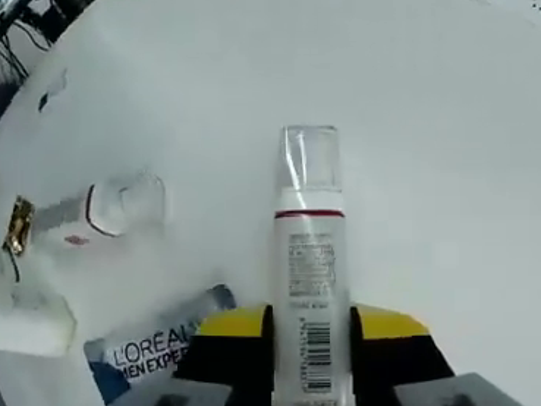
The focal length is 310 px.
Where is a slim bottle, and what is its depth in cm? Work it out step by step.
Location: (307, 267)
Edges: (269, 275), (346, 272)
Span in pixels = sqrt((346 - 269)^2 + (275 - 272)^2) = 77 px
Real span ≈ 2.7 cm
Depth = focal length * real span / span in pixels = 310 * 2.7 / 77 = 10.9 cm
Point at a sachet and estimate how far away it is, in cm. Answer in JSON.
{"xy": [157, 351], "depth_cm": 12.4}
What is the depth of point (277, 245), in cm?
11.0
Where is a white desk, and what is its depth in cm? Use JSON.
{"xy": [538, 186], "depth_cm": 12.4}
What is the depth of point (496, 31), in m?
0.170
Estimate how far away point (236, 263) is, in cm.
14.1
